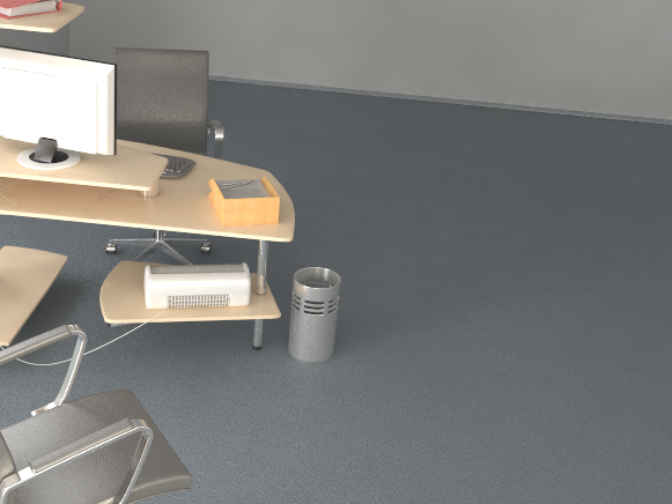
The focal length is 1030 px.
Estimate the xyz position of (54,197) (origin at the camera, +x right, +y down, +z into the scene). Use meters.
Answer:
(-1.14, -0.22, 4.16)

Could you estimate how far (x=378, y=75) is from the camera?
27.4 feet

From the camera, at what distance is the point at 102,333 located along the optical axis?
4654 mm

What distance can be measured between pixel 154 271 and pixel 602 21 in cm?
512

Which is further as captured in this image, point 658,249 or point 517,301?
point 658,249

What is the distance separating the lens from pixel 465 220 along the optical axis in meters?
6.19

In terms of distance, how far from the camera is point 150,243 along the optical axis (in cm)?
531

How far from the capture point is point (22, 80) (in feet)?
13.1

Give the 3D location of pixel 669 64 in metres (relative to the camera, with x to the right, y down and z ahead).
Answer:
(2.69, -1.52, 8.19)

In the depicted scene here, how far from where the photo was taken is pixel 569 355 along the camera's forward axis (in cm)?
482

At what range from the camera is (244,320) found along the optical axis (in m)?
4.87

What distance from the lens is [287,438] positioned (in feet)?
13.3

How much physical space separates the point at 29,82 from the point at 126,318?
103 centimetres

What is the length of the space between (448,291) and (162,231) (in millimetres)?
1501

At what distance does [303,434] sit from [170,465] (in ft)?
3.84

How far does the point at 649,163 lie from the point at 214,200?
4.30 m

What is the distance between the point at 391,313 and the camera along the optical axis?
5046 mm

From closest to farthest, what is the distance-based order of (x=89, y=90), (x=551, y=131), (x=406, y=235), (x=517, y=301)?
1. (x=89, y=90)
2. (x=517, y=301)
3. (x=406, y=235)
4. (x=551, y=131)

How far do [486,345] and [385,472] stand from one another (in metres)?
1.13

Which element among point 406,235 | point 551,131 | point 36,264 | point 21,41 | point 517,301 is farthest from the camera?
point 551,131

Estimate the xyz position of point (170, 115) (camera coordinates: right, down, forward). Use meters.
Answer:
(-0.85, -0.70, 5.21)

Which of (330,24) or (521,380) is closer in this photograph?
(521,380)

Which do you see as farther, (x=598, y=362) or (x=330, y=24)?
(x=330, y=24)
